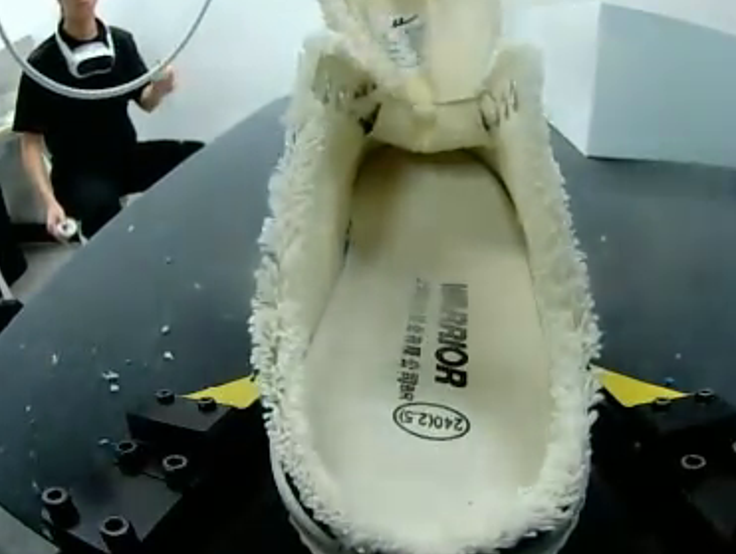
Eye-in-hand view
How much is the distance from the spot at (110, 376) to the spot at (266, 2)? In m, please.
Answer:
1.461 m or so.
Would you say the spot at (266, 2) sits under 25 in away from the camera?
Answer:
no
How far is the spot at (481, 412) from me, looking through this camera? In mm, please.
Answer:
Maybe 92 mm.
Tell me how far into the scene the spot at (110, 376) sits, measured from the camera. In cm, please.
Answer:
It's about 14.0 cm away.
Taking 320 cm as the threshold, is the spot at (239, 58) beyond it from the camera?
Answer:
no
